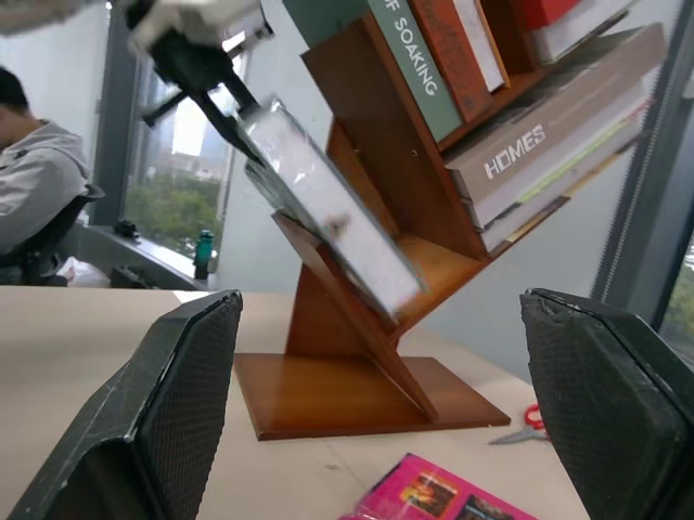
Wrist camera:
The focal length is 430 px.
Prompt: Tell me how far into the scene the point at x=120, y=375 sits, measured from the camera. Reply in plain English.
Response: The point at x=120, y=375 appears at a camera distance of 67 millimetres.

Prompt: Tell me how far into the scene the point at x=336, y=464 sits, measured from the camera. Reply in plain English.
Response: The point at x=336, y=464 appears at a camera distance of 338 millimetres.

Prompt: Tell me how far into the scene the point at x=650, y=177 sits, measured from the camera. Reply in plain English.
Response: The point at x=650, y=177 appears at a camera distance of 672 millimetres.

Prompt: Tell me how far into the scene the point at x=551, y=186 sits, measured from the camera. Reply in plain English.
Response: The point at x=551, y=186 appears at a camera distance of 403 millimetres.

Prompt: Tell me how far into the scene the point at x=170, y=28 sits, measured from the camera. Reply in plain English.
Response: The point at x=170, y=28 appears at a camera distance of 294 millimetres.

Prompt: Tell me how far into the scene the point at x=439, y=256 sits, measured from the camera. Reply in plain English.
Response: The point at x=439, y=256 appears at a camera distance of 434 millimetres.

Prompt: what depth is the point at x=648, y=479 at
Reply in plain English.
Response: The picture puts the point at x=648, y=479 at a depth of 60 millimetres.

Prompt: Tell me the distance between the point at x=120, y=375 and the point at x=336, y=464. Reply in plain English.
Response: The point at x=336, y=464 lies at a distance from the point at x=120, y=375 of about 309 millimetres.

